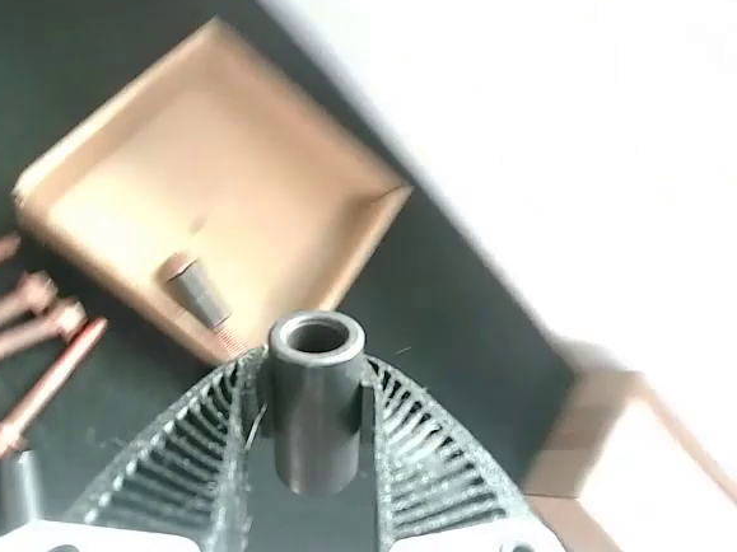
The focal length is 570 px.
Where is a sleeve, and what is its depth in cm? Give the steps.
Location: (317, 422)
Edges: (269, 403), (362, 403)
Apparent size = 362 - 269 = 93 px
Physical size ≈ 2.0 cm
Distance from the camera = focal length · physical size / apparent size = 570 · 2.0 / 93 = 12.3 cm
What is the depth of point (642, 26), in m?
0.297
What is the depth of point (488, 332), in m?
0.429
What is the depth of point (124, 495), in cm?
8.9
